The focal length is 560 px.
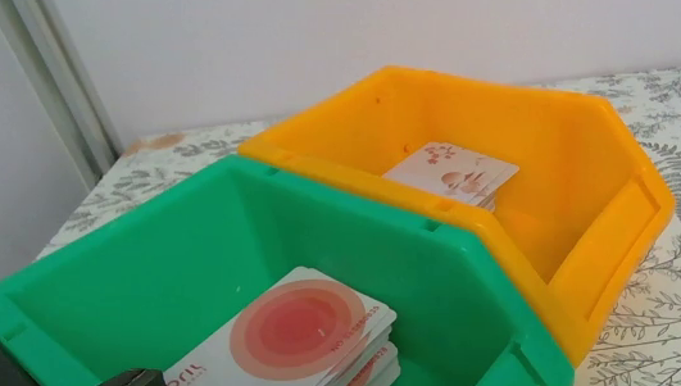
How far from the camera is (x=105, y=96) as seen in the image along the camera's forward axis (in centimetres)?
51.7

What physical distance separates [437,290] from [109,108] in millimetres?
410

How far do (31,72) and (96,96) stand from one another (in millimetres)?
54

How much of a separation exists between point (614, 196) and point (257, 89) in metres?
0.338

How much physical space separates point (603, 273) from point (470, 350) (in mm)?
64

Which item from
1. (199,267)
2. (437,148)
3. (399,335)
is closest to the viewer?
(399,335)

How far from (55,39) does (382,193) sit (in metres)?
0.371

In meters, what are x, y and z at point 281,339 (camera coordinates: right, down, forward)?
(-0.022, 0.057, 0.221)

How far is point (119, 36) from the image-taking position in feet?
1.594

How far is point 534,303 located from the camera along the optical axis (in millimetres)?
190

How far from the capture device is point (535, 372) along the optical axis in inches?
7.19

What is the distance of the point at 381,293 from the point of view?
233mm

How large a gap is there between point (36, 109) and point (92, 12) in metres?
0.089

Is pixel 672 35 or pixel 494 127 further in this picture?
pixel 672 35

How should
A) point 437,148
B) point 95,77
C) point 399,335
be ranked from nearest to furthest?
point 399,335
point 437,148
point 95,77

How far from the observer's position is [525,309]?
18.8 cm

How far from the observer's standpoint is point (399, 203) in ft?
0.707

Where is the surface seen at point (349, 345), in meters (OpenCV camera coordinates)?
(0.004, 0.058, 0.212)

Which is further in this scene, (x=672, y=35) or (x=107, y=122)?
(x=107, y=122)

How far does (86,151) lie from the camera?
515 millimetres

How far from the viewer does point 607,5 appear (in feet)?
1.410

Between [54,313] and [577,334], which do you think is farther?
[54,313]

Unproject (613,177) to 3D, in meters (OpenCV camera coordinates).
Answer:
(0.136, -0.008, 0.261)
